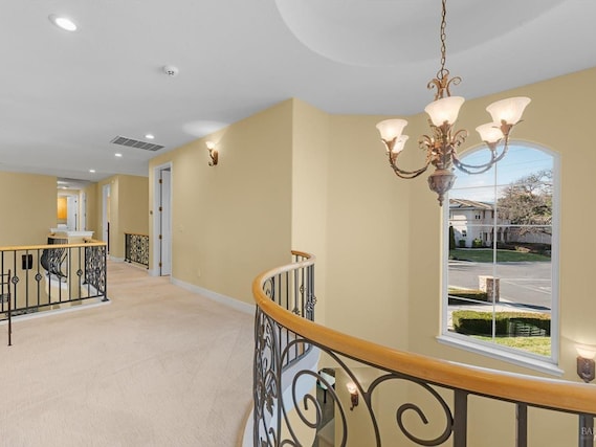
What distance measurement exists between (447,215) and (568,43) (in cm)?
210

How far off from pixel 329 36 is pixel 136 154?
5.36 m

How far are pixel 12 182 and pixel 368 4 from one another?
36.3 ft

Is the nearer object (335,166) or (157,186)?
(335,166)

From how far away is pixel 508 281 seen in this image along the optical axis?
3.82m

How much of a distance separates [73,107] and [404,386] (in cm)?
620

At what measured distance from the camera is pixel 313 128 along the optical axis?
398 centimetres

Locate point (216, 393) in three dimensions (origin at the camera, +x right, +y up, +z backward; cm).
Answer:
(-64, -132, -221)

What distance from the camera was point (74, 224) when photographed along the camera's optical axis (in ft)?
45.5

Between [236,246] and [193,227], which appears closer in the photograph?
[236,246]

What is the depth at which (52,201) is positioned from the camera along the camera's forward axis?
9.06 m

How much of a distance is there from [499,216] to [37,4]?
5.06m

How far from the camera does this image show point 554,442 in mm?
3235

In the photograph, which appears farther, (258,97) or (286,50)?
(258,97)

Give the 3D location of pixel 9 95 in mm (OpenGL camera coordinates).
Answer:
(-3544, 1571, -3349)

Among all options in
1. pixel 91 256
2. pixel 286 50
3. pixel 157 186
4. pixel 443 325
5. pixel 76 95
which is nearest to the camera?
pixel 286 50

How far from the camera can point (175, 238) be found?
19.2ft

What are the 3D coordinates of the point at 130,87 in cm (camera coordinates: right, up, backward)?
(-195, 158, -324)

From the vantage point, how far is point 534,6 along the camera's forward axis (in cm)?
232

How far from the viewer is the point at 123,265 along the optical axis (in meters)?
8.11

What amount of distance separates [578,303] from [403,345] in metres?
2.04

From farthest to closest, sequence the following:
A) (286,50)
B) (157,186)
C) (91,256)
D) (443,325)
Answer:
(157,186) > (91,256) > (443,325) > (286,50)

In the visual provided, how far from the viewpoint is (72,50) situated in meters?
2.52
